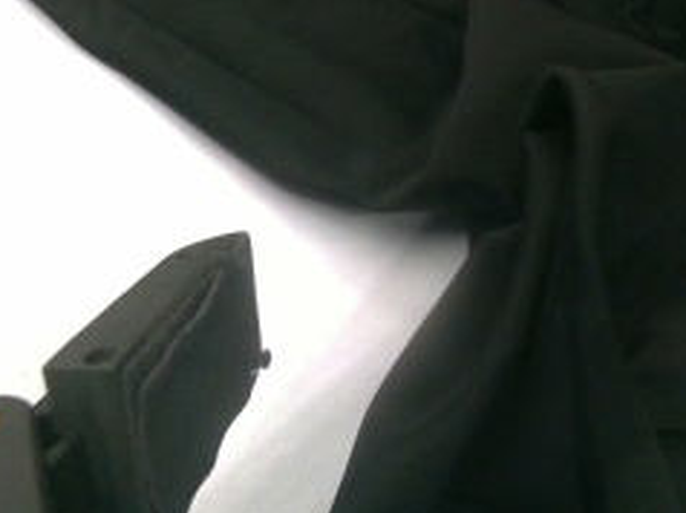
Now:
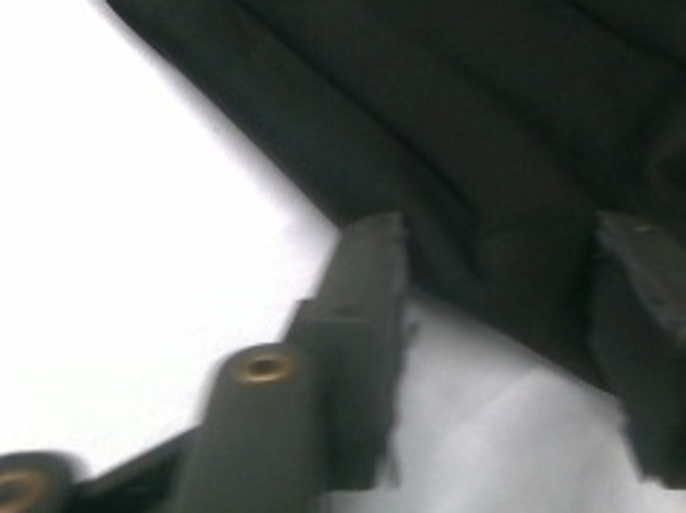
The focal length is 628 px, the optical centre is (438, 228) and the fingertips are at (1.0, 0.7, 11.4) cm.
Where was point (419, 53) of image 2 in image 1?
[293, 43]
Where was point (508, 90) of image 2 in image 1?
[358, 59]
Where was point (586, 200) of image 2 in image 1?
[415, 119]
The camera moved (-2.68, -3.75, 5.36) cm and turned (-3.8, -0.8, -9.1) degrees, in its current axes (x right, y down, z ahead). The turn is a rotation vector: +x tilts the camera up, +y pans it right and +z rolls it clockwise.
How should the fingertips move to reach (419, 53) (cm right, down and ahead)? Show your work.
Match in image 1: (293, 43)
Lens distortion: small
With the camera's turn undone = (293, 43) rotated by (3.8, 0.8, 9.1) degrees = (334, -23)
Parallax in x = 334 - 419 = -85 px
Pixels from centre = 334 - 438 = -104 px
Depth = (focal length * move right - pixels from centre * move ahead) / parallax = (628 * (-2.68) - (-104) * 5.36) / (-85) = (-1683.04 - (-557.44)) / (-85) = -1125.6 / (-85) = 13.2 cm
Right of the camera = (x - centre x) * depth / focal length = (419 - 438) * 13.2 / 628 = -0.4 cm
Down from the camera = (y - centre y) * depth / focal length = (53 - 228) * 13.2 / 628 = -3.7 cm
From the fingertips = (right, down, depth) - fingertips = (-0.4, -3.7, 13.2) - (1.0, 0.7, 11.4) = (-1.4, -4.4, 1.8) cm
Between the fingers? no
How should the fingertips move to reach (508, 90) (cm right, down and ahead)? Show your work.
Match in image 1: (358, 59)
Lens distortion: small
With the camera's turn undone = (358, 59) rotated by (3.8, 0.8, 9.1) degrees = (397, 4)
Parallax in x = 397 - 508 = -111 px
Pixels from centre = 397 - 438 = -41 px
Depth = (focal length * move right - pixels from centre * move ahead) / parallax = (628 * (-2.68) - (-41) * 5.36) / (-111) = (-1683.04 - (-219.76)) / (-111) = -1463.28 / (-111) = 13.2 cm
Right of the camera = (x - centre x) * depth / focal length = (508 - 438) * 13.2 / 628 = 1.5 cm
Down from the camera = (y - centre y) * depth / focal length = (90 - 228) * 13.2 / 628 = -2.9 cm
From the fingertips = (right, down, depth) - fingertips = (1.5, -2.9, 13.2) - (1.0, 0.7, 11.4) = (0.5, -3.6, 1.8) cm
Between the fingers? no
